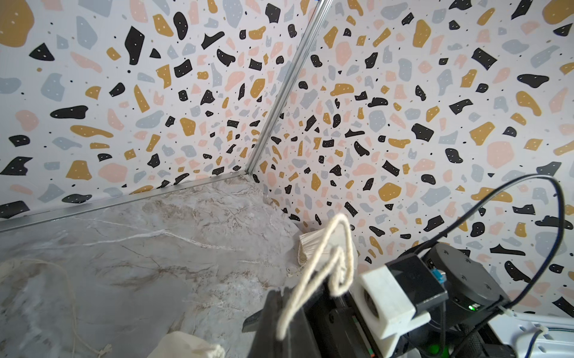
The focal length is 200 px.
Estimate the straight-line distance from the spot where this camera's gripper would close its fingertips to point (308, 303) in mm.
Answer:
93

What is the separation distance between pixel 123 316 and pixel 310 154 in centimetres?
64.3

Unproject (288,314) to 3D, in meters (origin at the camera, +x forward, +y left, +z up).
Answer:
(0.074, -0.002, -0.045)

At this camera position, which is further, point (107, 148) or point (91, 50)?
point (107, 148)

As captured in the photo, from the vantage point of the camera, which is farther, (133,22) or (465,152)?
(465,152)

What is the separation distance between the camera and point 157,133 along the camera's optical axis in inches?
19.64

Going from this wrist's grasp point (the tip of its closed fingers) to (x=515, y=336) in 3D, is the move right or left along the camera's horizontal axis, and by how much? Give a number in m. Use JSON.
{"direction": "right", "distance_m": 0.255}

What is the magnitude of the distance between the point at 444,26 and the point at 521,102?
0.245m

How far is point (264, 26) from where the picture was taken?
0.529 m

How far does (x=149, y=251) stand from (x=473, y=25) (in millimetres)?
900

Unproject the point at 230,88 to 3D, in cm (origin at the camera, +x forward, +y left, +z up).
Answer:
(57.4, 15.2, 26.1)

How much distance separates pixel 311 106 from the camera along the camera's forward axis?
714 mm

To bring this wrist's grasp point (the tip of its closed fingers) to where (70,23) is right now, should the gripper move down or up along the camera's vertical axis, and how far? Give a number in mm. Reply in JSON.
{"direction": "up", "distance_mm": 275}

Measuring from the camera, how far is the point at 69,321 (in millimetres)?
322

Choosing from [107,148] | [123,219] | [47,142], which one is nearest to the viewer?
[47,142]

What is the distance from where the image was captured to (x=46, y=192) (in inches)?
15.72

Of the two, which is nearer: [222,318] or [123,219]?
[222,318]

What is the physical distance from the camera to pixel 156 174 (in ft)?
1.871

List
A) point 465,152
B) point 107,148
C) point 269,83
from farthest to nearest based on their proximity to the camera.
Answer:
point 269,83 > point 465,152 > point 107,148

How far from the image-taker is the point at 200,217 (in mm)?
586

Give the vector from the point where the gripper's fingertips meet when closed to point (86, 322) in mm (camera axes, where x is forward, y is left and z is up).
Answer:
(235, 326, -160)

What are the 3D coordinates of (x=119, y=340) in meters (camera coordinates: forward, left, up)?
(0.334, 0.274, -0.241)

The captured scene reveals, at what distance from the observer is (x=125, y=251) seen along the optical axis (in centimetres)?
43.1

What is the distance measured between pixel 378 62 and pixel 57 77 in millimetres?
711

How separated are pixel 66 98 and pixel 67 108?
1.7 centimetres

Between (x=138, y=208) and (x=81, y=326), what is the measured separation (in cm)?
25.4

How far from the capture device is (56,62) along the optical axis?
308 millimetres
